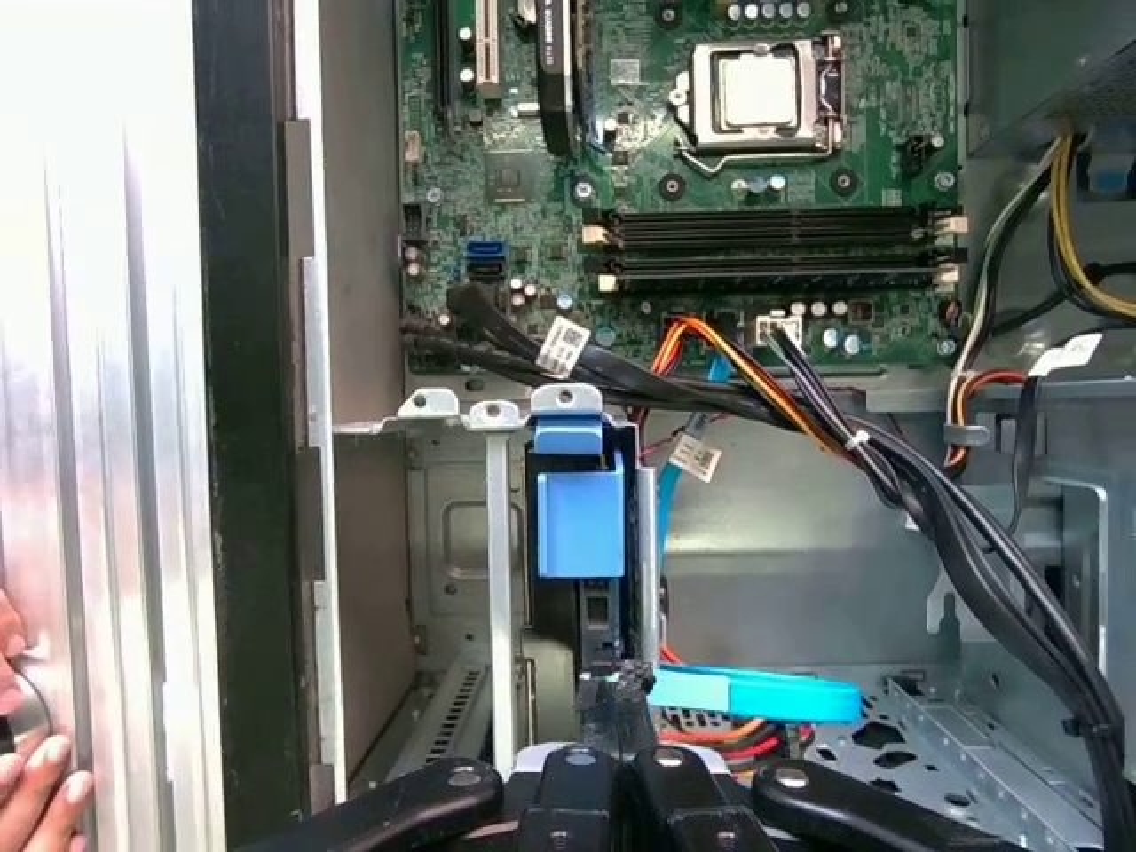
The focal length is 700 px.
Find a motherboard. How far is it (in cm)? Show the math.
Pixel: (625, 164)
Opposite edges: (402, 185), (957, 185)
Size in the image = 957 − 402 = 555 px
Actual size ≈ 24.2 cm
Depth = focal length × actual size ÷ size in the image = 700 × 24.2 ÷ 555 = 30.5 cm
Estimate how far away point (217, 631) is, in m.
0.16
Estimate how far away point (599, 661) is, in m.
0.18
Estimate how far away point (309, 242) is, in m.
0.16
